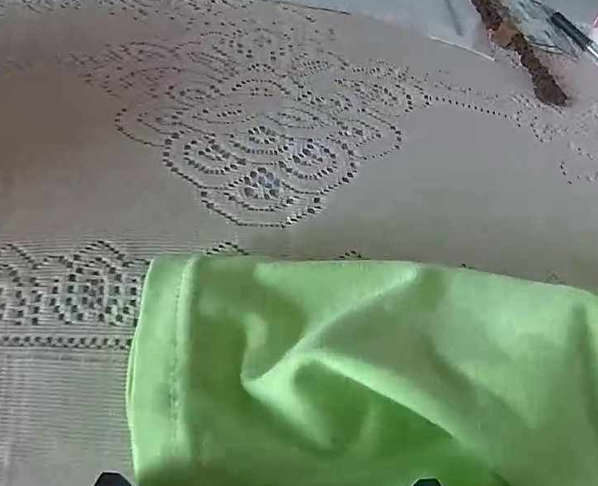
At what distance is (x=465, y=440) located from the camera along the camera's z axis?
0.390 ft

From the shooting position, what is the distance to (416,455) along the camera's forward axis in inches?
4.83

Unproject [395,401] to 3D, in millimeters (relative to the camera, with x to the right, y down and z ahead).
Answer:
(26, 41, 125)

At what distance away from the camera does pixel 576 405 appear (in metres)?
0.13

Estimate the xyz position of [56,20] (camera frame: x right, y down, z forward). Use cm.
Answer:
(-14.1, -14.5, 26.4)

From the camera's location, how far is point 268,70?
0.822 ft

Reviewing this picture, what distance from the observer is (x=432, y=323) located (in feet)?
0.46

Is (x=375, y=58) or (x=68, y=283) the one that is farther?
(x=375, y=58)

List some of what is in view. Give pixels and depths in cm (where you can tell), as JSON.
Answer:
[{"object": "green garment", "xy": [430, 424], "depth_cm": 12.6}, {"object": "lace-covered tabletop", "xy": [20, 170]}]

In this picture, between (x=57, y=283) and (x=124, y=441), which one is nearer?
(x=124, y=441)

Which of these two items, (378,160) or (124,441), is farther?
(378,160)

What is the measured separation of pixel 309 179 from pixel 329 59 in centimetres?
9.2

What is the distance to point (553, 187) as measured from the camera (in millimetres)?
240

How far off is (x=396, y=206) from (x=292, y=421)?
0.380 ft

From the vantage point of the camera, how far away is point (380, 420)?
0.407 feet

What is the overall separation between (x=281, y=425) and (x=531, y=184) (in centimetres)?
18.5

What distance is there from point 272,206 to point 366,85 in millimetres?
99

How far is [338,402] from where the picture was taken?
12.4 cm
